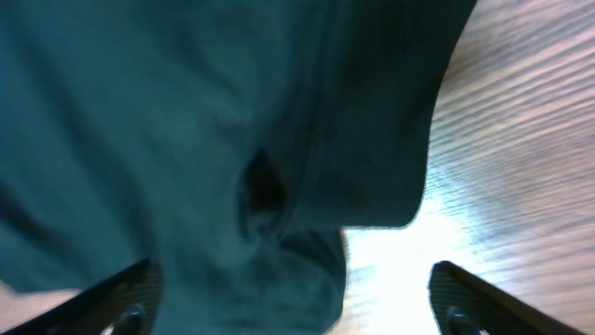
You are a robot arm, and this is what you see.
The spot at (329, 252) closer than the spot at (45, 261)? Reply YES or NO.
YES
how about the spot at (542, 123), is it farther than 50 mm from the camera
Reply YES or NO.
YES
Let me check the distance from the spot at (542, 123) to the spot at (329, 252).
123 mm
